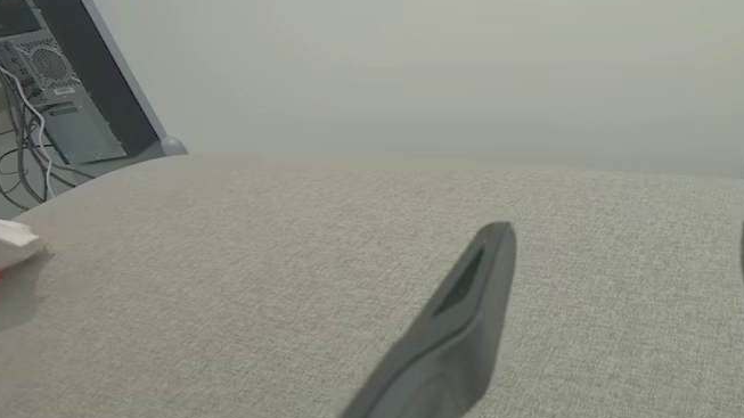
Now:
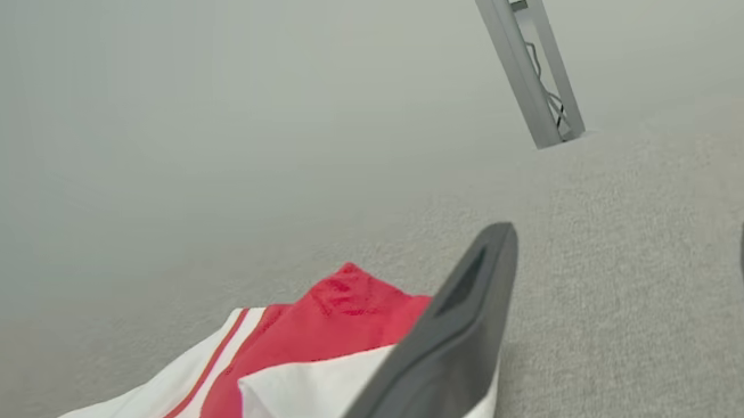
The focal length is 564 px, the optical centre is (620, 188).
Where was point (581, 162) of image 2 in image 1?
out of view
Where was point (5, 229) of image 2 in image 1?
[260, 59]
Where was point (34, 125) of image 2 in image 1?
out of view
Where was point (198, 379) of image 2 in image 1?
hidden
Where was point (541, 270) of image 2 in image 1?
out of view
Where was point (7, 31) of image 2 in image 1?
out of view
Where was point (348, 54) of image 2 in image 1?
out of view
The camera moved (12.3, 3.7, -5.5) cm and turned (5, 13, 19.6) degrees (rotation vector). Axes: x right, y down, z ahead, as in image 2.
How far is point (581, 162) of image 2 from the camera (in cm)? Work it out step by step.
Match in image 1: out of view, so can't triangulate
Depth ≈ 39.4 cm
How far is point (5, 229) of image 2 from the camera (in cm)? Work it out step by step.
Match in image 1: (260, 59)
Lens distortion: too large to triangulate
Depth ≈ 72.7 cm
